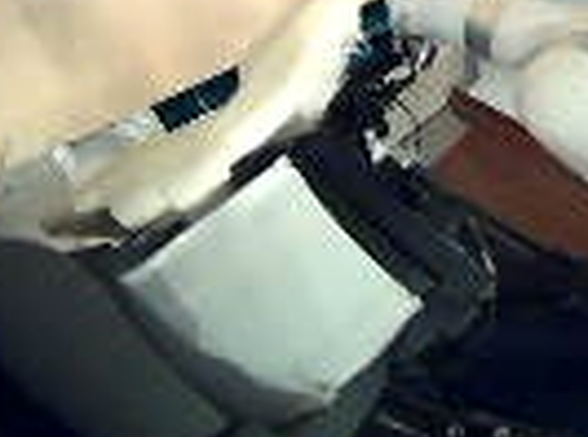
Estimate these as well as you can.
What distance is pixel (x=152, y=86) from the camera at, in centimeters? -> 31.9 cm
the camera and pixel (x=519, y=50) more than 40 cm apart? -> Nope
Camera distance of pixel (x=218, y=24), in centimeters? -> 29.1 cm
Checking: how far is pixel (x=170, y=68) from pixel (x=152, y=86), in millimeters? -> 25 mm
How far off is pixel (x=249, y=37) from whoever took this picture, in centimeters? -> 31.2 cm
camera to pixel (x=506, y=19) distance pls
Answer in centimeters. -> 27.1 cm
